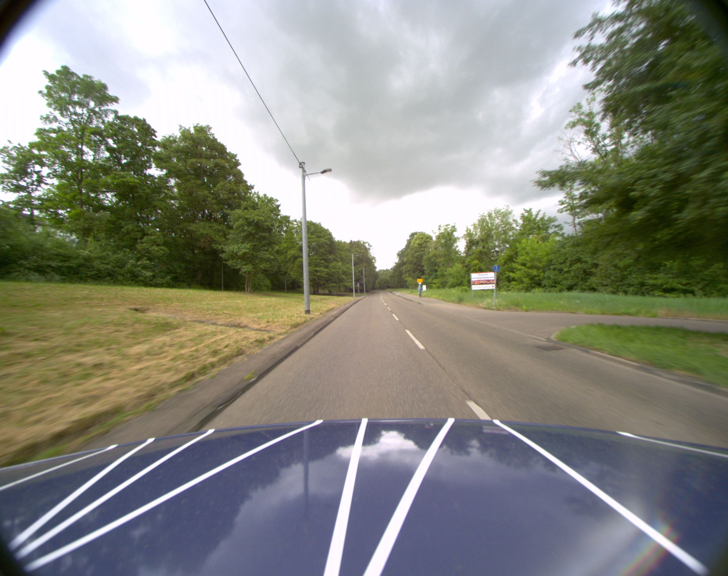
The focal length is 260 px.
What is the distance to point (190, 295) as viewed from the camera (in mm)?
15928

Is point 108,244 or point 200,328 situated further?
point 108,244

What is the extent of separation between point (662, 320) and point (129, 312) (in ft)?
75.9

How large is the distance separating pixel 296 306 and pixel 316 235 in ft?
121

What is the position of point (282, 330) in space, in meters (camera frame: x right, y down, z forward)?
(-3.22, 1.54, 9.97)

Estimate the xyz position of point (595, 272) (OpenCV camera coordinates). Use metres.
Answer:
(25.39, -2.04, 28.28)

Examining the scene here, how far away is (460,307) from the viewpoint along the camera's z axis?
1905 centimetres

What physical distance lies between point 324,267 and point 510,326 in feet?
152

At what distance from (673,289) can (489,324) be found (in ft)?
70.1

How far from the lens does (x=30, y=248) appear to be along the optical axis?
15.7 meters

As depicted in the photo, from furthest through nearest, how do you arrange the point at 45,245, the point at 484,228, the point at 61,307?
the point at 484,228 > the point at 45,245 > the point at 61,307

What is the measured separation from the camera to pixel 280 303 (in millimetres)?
19345

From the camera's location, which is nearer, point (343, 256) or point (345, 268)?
point (345, 268)

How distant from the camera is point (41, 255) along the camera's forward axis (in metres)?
14.6

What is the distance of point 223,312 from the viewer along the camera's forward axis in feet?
39.4

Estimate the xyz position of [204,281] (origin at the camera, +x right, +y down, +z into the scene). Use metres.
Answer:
(-18.65, -1.03, 29.54)

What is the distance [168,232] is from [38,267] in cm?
1333

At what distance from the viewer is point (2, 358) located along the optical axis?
4.35m

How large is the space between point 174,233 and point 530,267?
46569 millimetres

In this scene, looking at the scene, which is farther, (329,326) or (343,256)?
(343,256)

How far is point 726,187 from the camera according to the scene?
4492 millimetres

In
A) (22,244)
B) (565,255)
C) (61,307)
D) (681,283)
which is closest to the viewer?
(61,307)

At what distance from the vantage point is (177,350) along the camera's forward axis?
6015 mm
